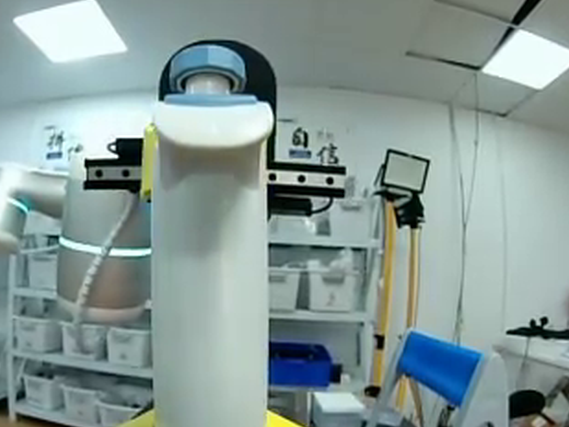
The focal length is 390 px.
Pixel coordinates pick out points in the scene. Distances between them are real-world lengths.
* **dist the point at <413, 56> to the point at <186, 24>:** 1.5 metres
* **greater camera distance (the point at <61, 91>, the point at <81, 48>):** The point at <61, 91>
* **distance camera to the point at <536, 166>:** 3.0 metres
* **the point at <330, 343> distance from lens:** 2.6 metres
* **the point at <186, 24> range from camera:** 2.2 metres
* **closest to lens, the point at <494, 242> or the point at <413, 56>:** The point at <413, 56>
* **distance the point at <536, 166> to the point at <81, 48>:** 3.8 metres
